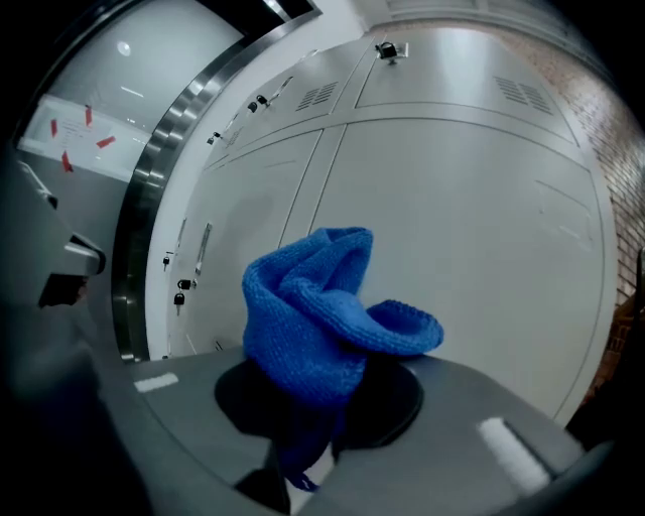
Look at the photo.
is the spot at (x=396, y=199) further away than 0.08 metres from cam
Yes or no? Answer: yes
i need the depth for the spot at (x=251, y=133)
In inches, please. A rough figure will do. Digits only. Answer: 10
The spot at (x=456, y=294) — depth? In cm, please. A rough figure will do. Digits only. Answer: 7
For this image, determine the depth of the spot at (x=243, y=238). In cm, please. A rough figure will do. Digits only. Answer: 19
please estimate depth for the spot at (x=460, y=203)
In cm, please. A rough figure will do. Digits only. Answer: 8
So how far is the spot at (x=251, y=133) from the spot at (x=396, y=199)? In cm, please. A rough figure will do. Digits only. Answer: 35
